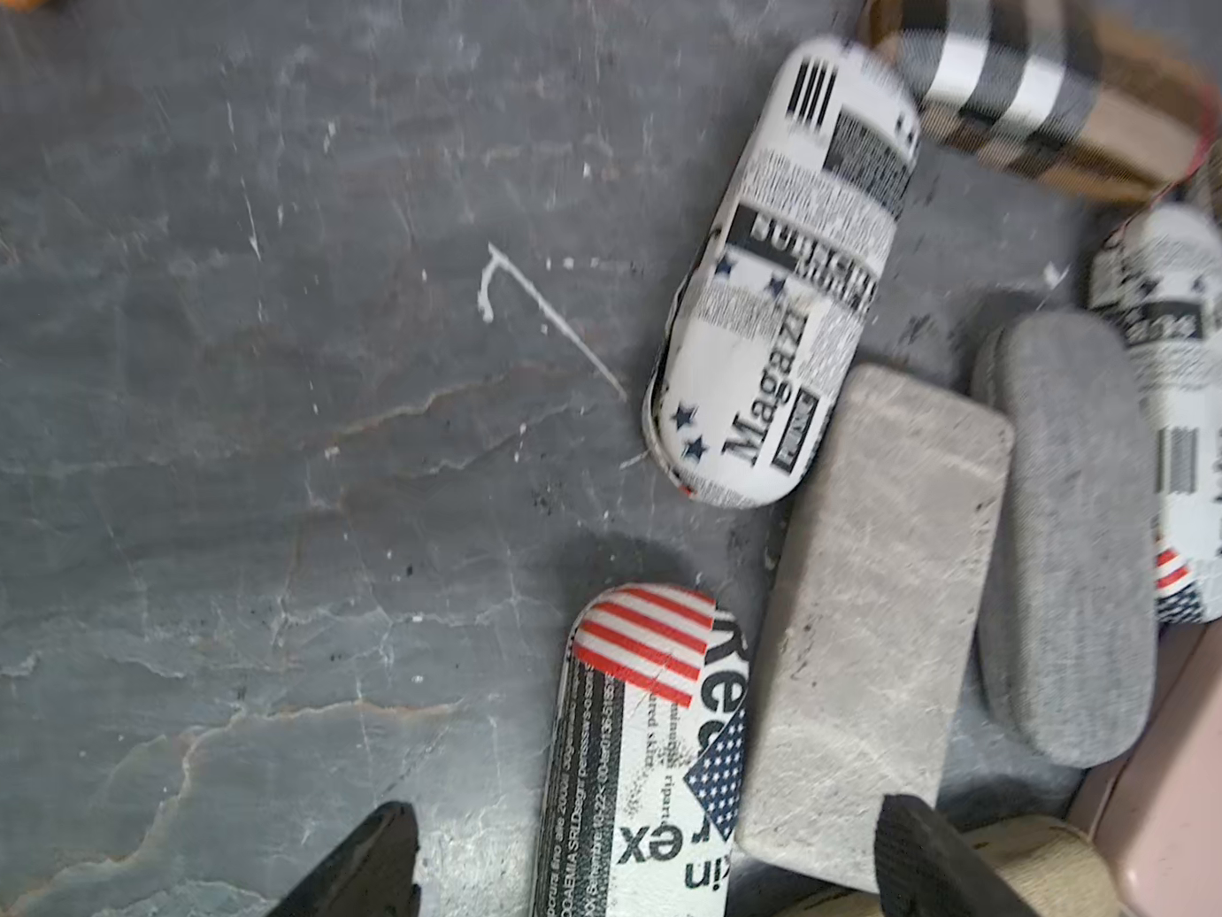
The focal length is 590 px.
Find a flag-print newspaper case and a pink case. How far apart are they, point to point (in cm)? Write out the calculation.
Flag-print newspaper case: at (643, 776), depth ≈ 17.6 cm
Pink case: at (1192, 812), depth ≈ 22.5 cm
Offset across the image ≈ 21.1 cm
Depth offset = 22.5 - 17.6 = 4.9 cm
Distance = √(offset across the image² + depth offset²) = √(21.1² + 4.9²) = 21.7 cm
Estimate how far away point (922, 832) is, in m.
0.08
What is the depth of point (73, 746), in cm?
17.9
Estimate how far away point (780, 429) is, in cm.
20.0
